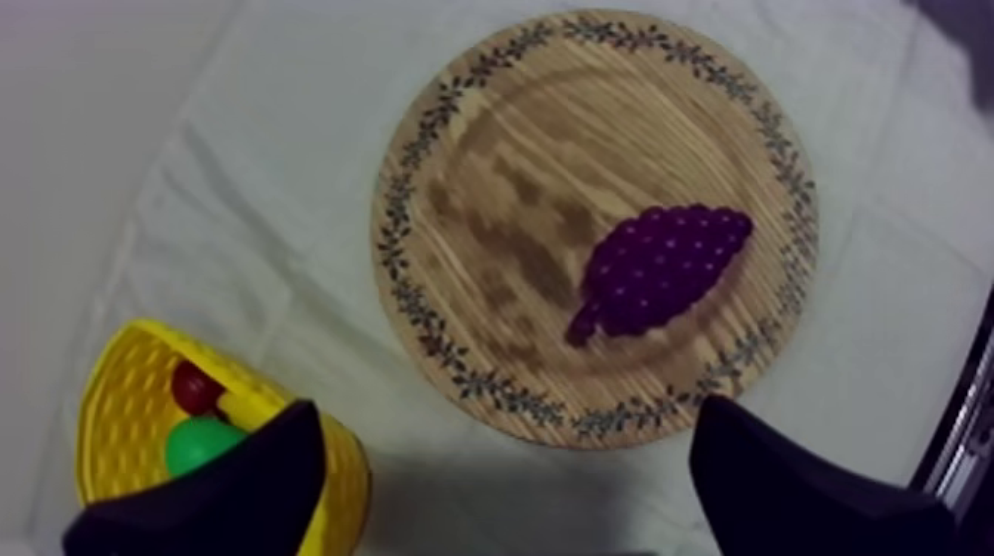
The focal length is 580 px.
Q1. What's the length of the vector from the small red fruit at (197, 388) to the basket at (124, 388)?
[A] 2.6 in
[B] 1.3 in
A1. A

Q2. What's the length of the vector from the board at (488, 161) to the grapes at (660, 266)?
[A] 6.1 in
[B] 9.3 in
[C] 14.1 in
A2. A

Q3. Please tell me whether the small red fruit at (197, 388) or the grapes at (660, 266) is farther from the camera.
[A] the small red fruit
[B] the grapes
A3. A

